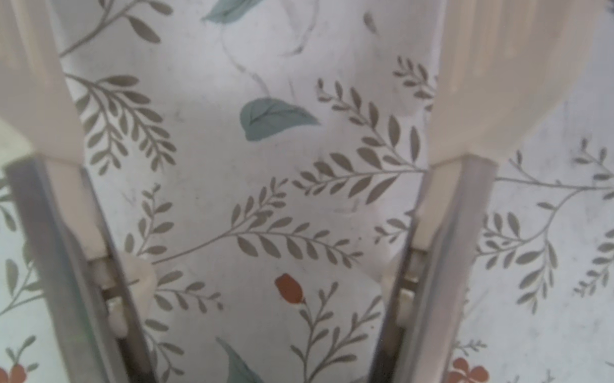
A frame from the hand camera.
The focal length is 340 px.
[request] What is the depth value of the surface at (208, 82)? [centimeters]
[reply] 10.0 cm
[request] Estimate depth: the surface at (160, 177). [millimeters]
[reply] 95 mm
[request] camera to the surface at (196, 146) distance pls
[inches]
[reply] 3.8 in
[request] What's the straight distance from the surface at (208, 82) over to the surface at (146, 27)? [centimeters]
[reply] 2.2 cm
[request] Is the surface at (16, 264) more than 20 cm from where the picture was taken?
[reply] No
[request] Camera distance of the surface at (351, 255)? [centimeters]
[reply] 10.5 cm
